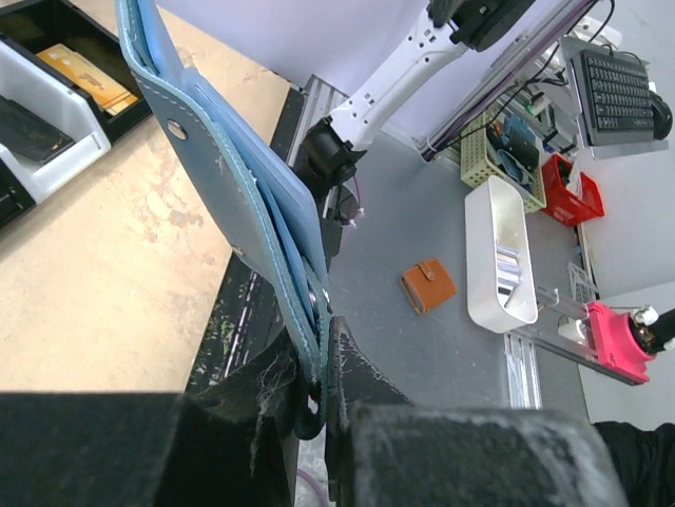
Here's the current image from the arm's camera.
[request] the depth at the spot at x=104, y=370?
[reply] 0.443 meters
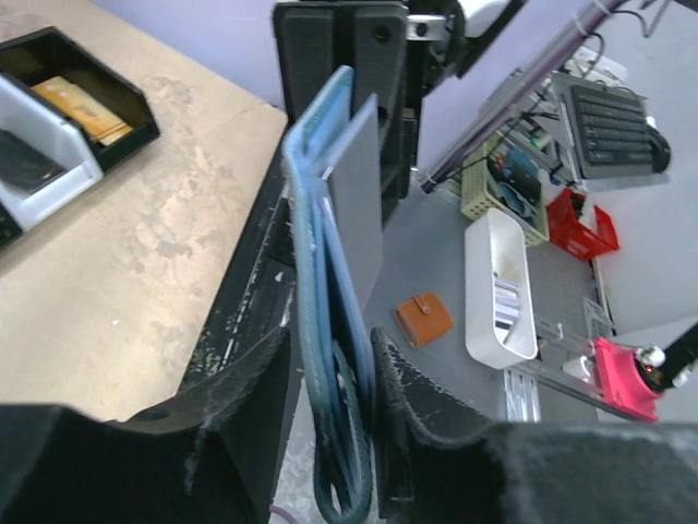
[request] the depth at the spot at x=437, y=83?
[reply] 0.333 meters
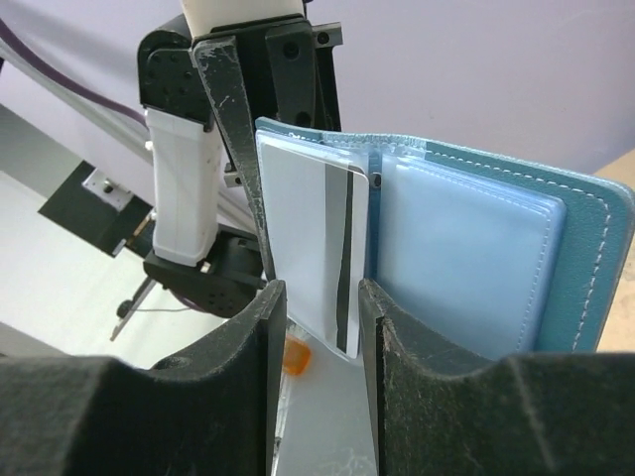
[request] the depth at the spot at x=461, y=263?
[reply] 0.116 meters
